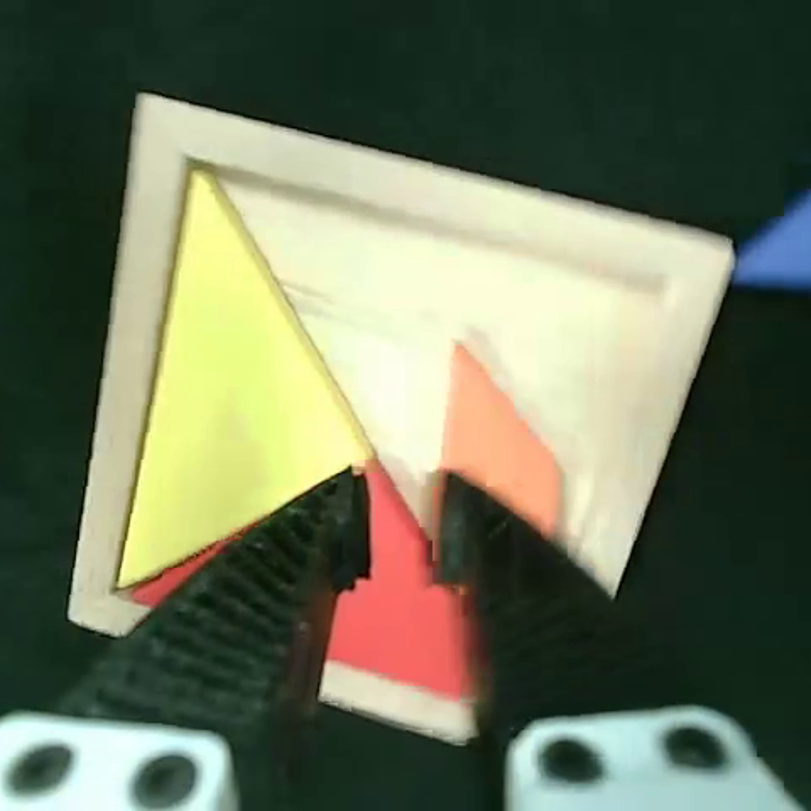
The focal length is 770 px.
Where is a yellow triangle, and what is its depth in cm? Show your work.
Pixel: (250, 423)
Opposite edges: (157, 378), (351, 413)
Apparent span = √((351 - 157)² + (413 - 378)²) = 197 px
Physical span ≈ 4.5 cm
Distance = focal length × physical span / apparent span = 770 × 4.5 / 197 = 17.6 cm
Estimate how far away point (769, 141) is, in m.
0.152
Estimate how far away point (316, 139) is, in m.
0.158
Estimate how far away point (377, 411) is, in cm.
17.2
